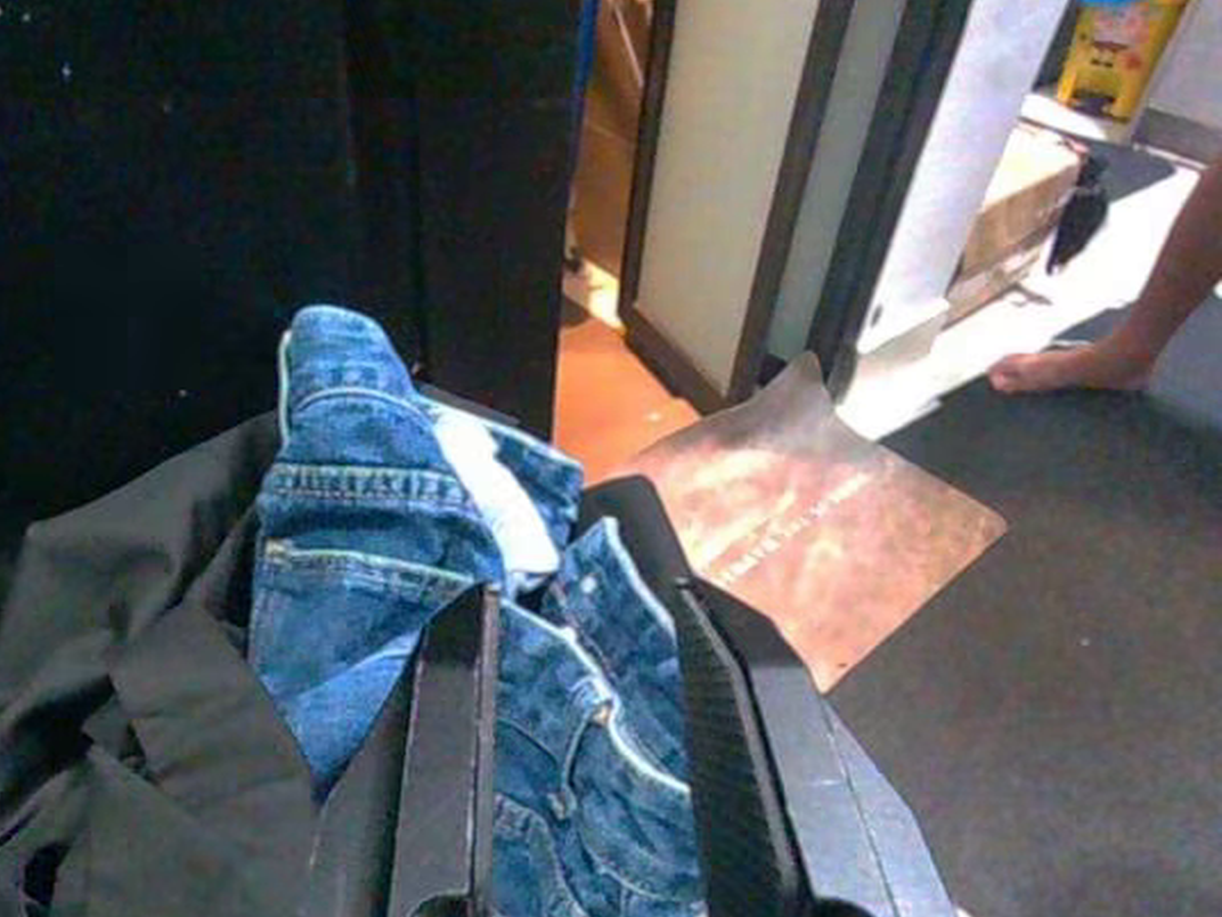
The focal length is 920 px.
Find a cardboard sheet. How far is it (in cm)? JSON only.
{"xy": [812, 512], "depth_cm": 106.4}
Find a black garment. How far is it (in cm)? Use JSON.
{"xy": [108, 820], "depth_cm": 20.6}
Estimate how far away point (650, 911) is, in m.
0.273
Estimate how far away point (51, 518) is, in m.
0.342
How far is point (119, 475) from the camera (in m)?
0.384
